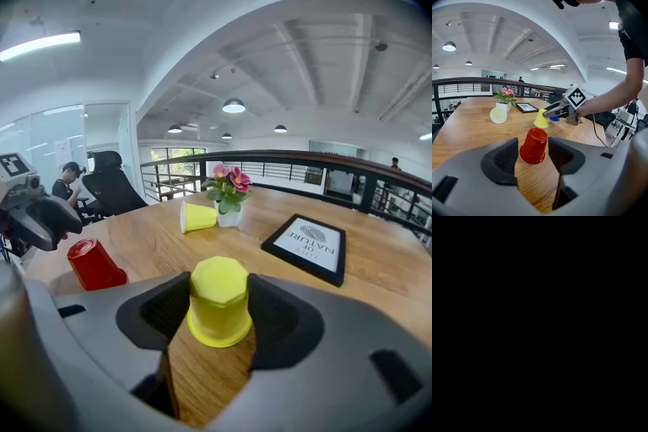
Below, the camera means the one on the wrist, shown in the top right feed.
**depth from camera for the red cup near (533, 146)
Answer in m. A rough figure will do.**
0.12 m.

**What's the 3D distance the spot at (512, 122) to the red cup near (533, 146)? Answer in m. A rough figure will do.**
0.20 m.

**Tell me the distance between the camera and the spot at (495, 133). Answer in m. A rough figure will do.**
0.19 m.

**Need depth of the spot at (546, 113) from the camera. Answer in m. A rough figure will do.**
0.27 m.

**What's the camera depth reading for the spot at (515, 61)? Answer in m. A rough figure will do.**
4.67 m.

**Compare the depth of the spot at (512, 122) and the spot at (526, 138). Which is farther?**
The spot at (512, 122).

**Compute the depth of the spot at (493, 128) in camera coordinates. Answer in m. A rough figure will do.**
0.21 m.

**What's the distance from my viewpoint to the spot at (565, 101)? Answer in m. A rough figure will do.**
0.26 m.

